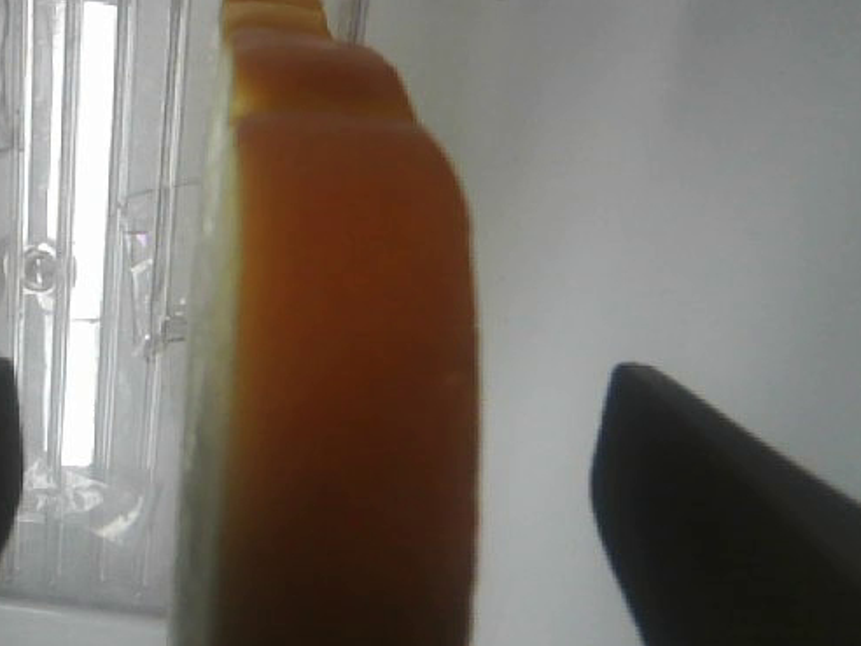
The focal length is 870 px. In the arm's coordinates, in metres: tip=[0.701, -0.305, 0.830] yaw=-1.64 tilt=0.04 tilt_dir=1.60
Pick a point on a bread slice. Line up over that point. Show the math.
Bread slice: at (340, 337)
Going straight down, the gripper lands at: (321, 209)
Gap right in the image ≈ 0.002 m
Gap up in the image ≈ 0.039 m, ignoring height (the point only appears below the landing spot because of the viewpoint)
Image right, in the arm's axes = (cos(yaw), sin(yaw)) = (cos(-1.64), sin(-1.64)) = (-0.069, -0.998)
Image up, in the arm's axes = (-sin(yaw), cos(yaw)) = (0.998, -0.069)
Move = gap right · image right + gap up · image up = 0.002 · (-0.069, -0.998) + 0.039 · (0.998, -0.069) = (0.039, -0.005) m
New position = tip + move = (0.701, -0.305) + (0.039, -0.005) = (0.740, -0.310) m
Length of the move = √(0.039² + (-0.005)²) = 0.039 m
Lined up already (within 0.02 m)? 0.039 ≥ 0.02, so no
